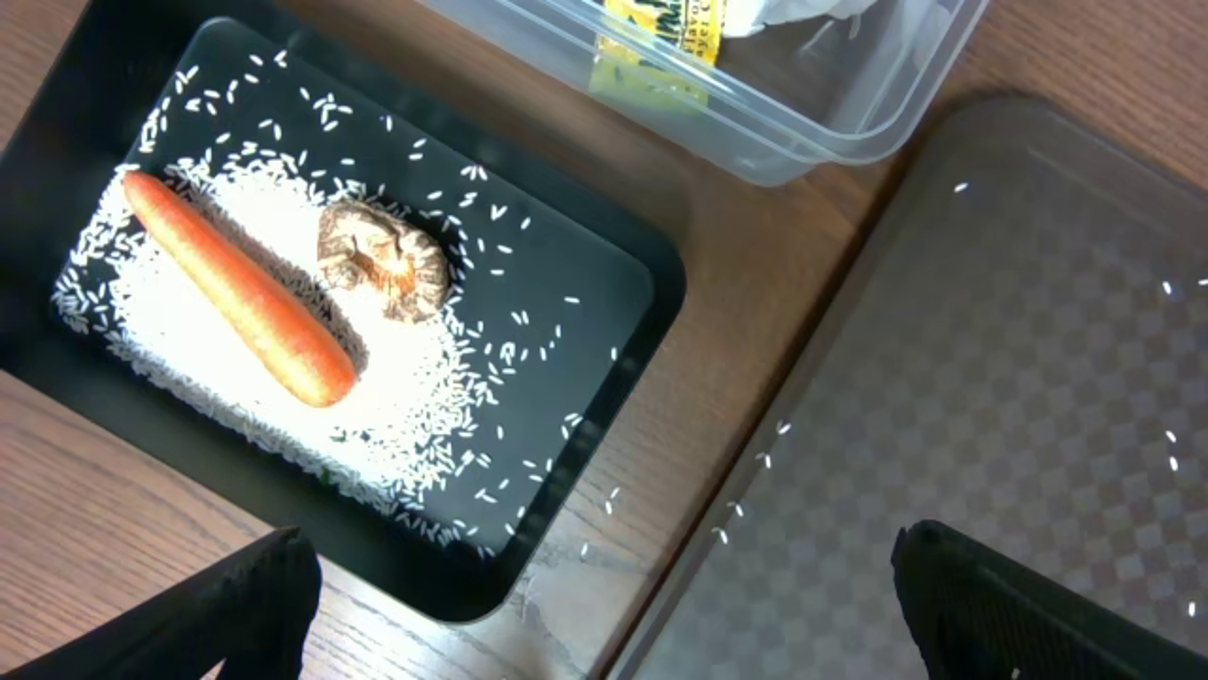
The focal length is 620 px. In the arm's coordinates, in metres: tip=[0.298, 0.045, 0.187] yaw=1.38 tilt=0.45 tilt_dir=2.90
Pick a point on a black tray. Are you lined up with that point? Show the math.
Black tray: at (102, 91)
Spot straight below the gripper: (596, 409)
Offset right in the image ≈ -0.219 m
Offset up in the image ≈ 0.141 m
Image right, in the arm's axes = (cos(yaw), sin(yaw)) = (cos(1.38), sin(1.38)) = (0.190, 0.982)
Image up, in the arm's axes = (-sin(yaw), cos(yaw)) = (-0.982, 0.190)
Move = offset right × image right + offset up × image up = -0.219 × (0.190, 0.982) + 0.141 × (-0.982, 0.190) = (-0.180, -0.188) m
New position = tip + move = (0.298, 0.045) + (-0.180, -0.188) = (0.118, -0.143) m
Distance to move = √((-0.180)² + (-0.188)²) = 0.260 m
Lined up (within 0.02 m)? 0.260 ≥ 0.02, so no
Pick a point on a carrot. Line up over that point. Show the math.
Carrot: at (291, 342)
Spot straight below the gripper: (596, 409)
Offset right in the image ≈ -0.130 m
Offset up in the image ≈ 0.031 m
Image right, in the arm's axes = (cos(yaw), sin(yaw)) = (cos(1.38), sin(1.38)) = (0.190, 0.982)
Image up, in the arm's axes = (-sin(yaw), cos(yaw)) = (-0.982, 0.190)
Move = offset right × image right + offset up × image up = -0.130 × (0.190, 0.982) + 0.031 × (-0.982, 0.190) = (-0.055, -0.122) m
New position = tip + move = (0.298, 0.045) + (-0.055, -0.122) = (0.243, -0.077) m
Distance to move = √((-0.055)² + (-0.122)²) = 0.134 m
Already lined up (within 0.02 m)? 0.134 ≥ 0.02, so no
